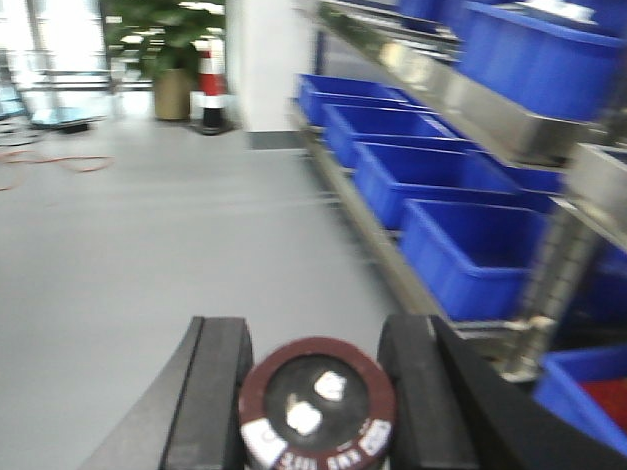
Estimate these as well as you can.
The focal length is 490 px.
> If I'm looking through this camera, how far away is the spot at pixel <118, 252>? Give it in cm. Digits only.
194.7
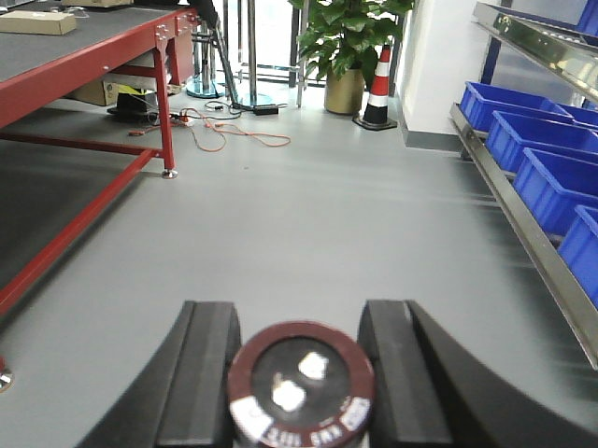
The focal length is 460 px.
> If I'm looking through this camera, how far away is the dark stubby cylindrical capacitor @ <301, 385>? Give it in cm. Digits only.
9.1
